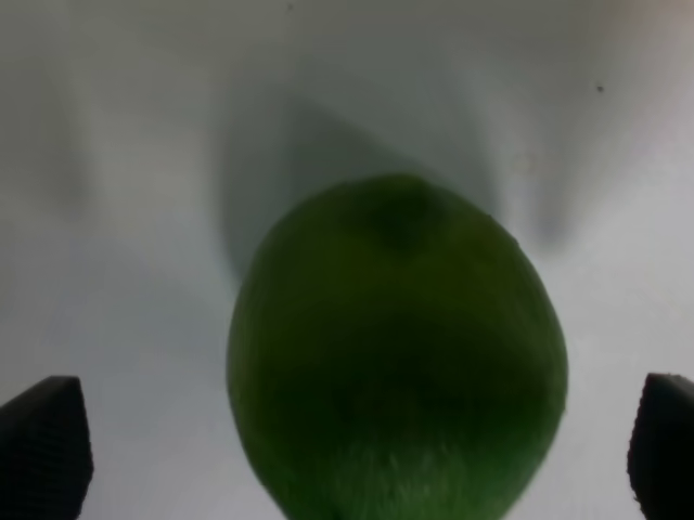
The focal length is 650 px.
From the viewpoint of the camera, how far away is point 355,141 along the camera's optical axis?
136 mm

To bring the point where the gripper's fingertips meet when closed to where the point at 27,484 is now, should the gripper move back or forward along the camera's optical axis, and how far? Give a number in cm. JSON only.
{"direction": "back", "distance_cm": 2.2}

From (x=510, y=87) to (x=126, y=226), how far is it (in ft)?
0.304

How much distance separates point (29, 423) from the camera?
0.320 ft

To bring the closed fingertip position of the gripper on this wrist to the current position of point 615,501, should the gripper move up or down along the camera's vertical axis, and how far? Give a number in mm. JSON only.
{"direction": "down", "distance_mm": 28}

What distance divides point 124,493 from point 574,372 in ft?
0.440

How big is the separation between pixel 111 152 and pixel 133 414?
0.249 ft

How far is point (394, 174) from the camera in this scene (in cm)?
13.6

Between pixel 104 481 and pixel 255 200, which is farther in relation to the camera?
pixel 104 481

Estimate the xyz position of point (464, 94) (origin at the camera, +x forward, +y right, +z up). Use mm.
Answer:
(127, 23, 33)

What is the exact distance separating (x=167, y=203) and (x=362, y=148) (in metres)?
0.049

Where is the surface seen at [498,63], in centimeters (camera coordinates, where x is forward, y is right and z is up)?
(12.4, 2.9, 3.8)

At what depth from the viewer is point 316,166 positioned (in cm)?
14.2

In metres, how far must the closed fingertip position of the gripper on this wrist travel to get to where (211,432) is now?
0.076

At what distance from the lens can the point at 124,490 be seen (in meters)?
0.196

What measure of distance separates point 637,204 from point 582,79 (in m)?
0.028

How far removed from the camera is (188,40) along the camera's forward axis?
132 mm

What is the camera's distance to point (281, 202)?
5.87 inches

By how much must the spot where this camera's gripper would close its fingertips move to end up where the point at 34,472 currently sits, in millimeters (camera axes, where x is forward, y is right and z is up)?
(-21, -51, -1)

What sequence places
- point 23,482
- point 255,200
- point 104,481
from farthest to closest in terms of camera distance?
point 104,481 > point 255,200 > point 23,482

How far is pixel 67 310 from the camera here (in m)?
0.170

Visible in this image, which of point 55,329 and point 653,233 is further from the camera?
point 55,329

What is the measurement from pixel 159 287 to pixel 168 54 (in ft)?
0.189

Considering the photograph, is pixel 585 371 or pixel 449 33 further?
pixel 585 371

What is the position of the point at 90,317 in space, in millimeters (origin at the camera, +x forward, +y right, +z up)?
(170, -66, -14)

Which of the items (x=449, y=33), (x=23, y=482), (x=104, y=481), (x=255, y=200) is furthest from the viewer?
(x=104, y=481)

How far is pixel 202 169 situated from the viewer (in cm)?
14.7
